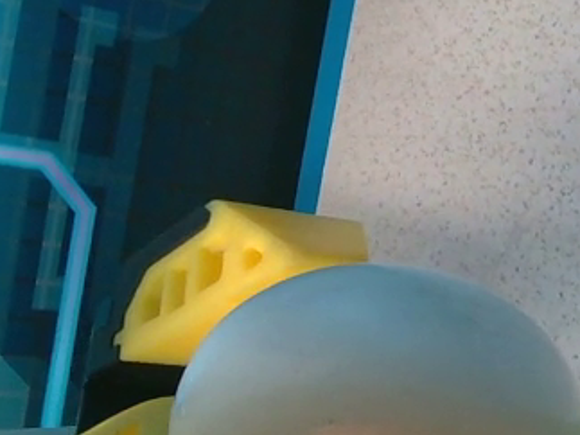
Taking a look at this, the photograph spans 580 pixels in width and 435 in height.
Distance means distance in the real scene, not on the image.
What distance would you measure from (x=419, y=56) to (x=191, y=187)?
11.68 inches

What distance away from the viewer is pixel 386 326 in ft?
0.227

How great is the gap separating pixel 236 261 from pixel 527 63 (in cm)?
36.2

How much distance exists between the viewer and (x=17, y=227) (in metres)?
0.699

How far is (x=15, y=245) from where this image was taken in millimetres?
700

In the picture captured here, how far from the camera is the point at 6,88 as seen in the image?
0.679 meters

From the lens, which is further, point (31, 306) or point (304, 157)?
point (304, 157)

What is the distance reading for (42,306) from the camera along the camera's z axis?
717 mm

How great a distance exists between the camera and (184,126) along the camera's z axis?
29.16 inches

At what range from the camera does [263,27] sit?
0.756 meters

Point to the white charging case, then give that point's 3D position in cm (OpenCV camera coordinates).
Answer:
[381,432], at (0.9, 2.0, 6.6)

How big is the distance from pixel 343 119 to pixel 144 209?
224mm

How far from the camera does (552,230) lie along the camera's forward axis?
40.0 centimetres

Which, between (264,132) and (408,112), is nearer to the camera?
(408,112)

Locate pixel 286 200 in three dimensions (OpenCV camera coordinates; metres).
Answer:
(-0.002, -0.020, 0.792)

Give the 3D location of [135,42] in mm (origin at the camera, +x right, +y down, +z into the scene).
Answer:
(-151, -174, 713)

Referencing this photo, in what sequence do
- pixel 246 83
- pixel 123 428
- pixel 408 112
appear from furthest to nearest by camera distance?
pixel 246 83, pixel 408 112, pixel 123 428

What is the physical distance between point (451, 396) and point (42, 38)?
27.12 inches
